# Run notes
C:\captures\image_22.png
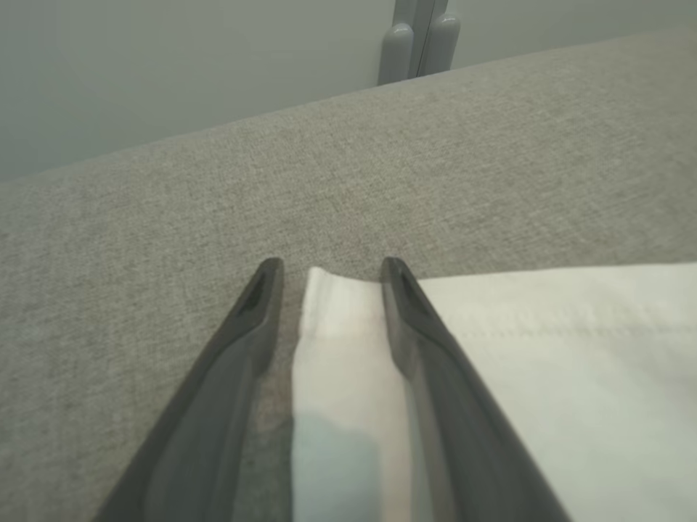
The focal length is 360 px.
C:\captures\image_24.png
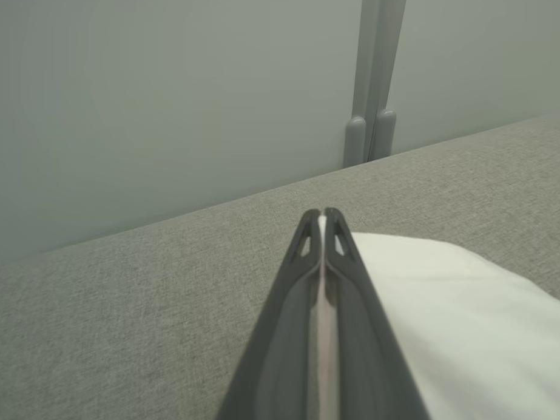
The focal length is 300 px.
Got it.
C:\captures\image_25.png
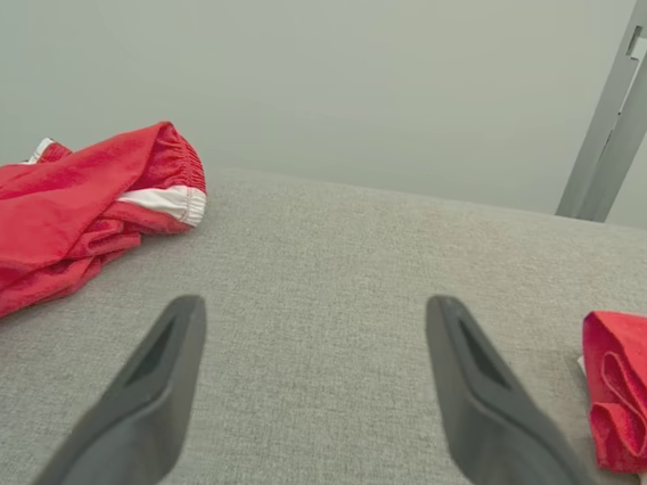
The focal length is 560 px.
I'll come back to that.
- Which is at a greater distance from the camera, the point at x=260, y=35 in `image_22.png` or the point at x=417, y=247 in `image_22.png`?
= point at x=260, y=35 in `image_22.png`
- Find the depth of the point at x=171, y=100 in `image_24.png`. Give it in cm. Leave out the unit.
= 40.5
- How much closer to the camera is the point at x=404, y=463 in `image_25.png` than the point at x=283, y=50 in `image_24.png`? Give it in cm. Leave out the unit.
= 16.5
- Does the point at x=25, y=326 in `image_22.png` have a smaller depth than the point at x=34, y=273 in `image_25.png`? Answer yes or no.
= yes
